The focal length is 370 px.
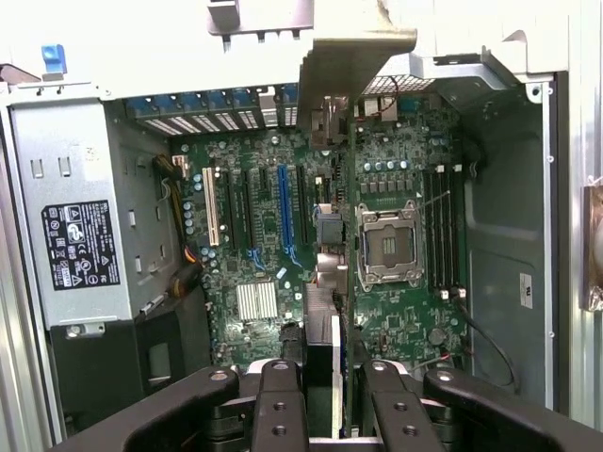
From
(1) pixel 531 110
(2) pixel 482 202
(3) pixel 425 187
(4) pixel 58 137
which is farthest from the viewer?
(3) pixel 425 187

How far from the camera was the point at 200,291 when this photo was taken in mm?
399

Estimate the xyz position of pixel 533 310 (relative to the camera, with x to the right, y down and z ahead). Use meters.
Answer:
(0.203, 0.069, 0.320)

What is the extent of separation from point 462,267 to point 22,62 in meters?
0.554

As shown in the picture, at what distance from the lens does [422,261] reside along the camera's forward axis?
433 millimetres

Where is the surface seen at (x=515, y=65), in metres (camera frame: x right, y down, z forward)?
(0.160, -0.123, 0.272)

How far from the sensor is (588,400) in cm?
48.8

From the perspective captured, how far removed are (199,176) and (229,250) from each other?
9.0 centimetres

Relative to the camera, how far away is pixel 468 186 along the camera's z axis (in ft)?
1.388

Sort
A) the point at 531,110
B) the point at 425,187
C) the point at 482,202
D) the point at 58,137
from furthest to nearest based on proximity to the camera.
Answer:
the point at 425,187 → the point at 482,202 → the point at 531,110 → the point at 58,137

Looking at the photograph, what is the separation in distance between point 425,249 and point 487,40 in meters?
0.256

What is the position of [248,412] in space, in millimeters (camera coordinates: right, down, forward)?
(-14, 50, 101)

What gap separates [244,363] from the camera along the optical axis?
437 mm

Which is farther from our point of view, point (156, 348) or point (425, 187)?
point (425, 187)

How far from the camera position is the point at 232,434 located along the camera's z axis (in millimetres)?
99

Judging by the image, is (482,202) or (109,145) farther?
(482,202)

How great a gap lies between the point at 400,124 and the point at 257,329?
0.286 m

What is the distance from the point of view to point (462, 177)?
1.385 ft

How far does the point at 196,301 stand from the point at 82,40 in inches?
12.67

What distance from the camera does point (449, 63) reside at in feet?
0.934

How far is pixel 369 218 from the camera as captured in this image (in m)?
0.424

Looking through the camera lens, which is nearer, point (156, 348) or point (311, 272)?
point (156, 348)

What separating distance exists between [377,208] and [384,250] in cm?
5.0
